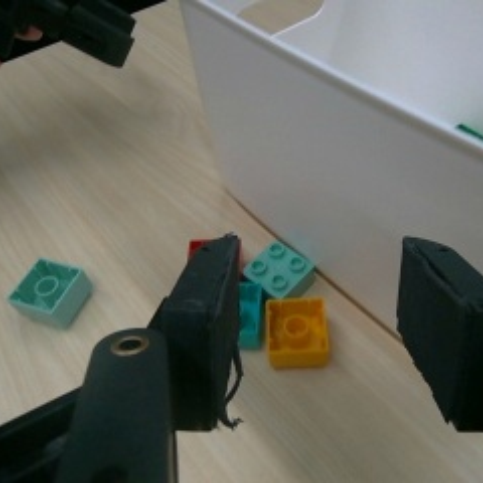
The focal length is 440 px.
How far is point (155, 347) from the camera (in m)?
0.07
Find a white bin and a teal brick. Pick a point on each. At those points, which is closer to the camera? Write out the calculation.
White bin: at (341, 95), depth ≈ 15.4 cm
Teal brick: at (47, 296), depth ≈ 25.0 cm
Compare the depths: 15.4 < 25.0
Answer: white bin
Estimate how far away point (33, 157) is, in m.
0.36
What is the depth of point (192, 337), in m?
0.07
